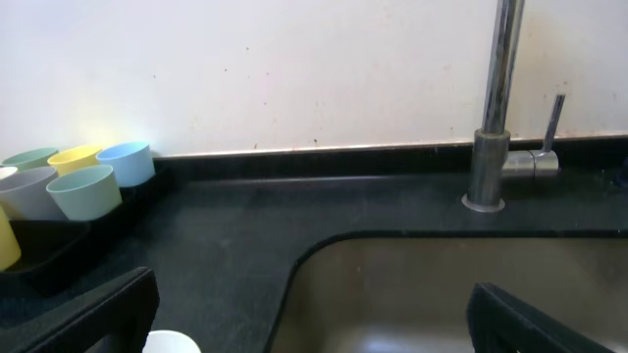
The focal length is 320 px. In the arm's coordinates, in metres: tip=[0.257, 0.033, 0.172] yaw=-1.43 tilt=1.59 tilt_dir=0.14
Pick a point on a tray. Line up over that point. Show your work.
Tray: at (59, 257)
Going straight down, the gripper lands: below the picture
Gap right in the picture ≈ -0.300 m
Gap up in the picture ≈ 0.194 m
Picture right, in the arm's axes = (cos(yaw), sin(yaw)) = (cos(-1.43), sin(-1.43)) = (0.140, -0.990)
Picture up, in the arm's axes = (-sin(yaw), cos(yaw)) = (0.990, 0.140)
Move = gap right × picture right + gap up × picture up = -0.300 × (0.140, -0.990) + 0.194 × (0.990, 0.140) = (0.150, 0.324) m
Target = tip + move = (0.257, 0.033) + (0.150, 0.324) = (0.407, 0.357) m
Length of the move = √(0.150² + 0.324²) = 0.357 m
Lined up to begin with (within 0.02 m)? 0.357 ≥ 0.02, so no
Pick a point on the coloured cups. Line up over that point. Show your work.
Coloured cups: at (87, 191)
Going straight down, the gripper lands: below the picture
Gap right in the picture ≈ -0.294 m
Gap up in the picture ≈ 0.267 m
Picture right, in the arm's axes = (cos(yaw), sin(yaw)) = (cos(-1.43), sin(-1.43)) = (0.140, -0.990)
Picture up, in the arm's axes = (-sin(yaw), cos(yaw)) = (0.990, 0.140)
Move = gap right × picture right + gap up × picture up = -0.294 × (0.140, -0.990) + 0.267 × (0.990, 0.140) = (0.223, 0.328) m
Target = tip + move = (0.257, 0.033) + (0.223, 0.328) = (0.480, 0.361) m
Length of the move = √(0.223² + 0.328²) = 0.397 m
Lined up to begin with (within 0.02 m)? 0.397 ≥ 0.02, so no
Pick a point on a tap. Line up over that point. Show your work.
Tap: at (500, 108)
Going straight down, the gripper lands: below the picture
Gap right in the picture ≈ 0.198 m
Gap up in the picture ≈ 0.281 m
Picture right, in the arm's axes = (cos(yaw), sin(yaw)) = (cos(-1.43), sin(-1.43)) = (0.140, -0.990)
Picture up, in the arm's axes = (-sin(yaw), cos(yaw)) = (0.990, 0.140)
Move = gap right × picture right + gap up × picture up = 0.198 × (0.140, -0.990) + 0.281 × (0.990, 0.140) = (0.306, -0.157) m
Target = tip + move = (0.257, 0.033) + (0.306, -0.157) = (0.563, -0.124) m
Length of the move = √(0.306² + (-0.157)²) = 0.344 m
Lined up to begin with (within 0.02 m)? 0.344 ≥ 0.02, so no
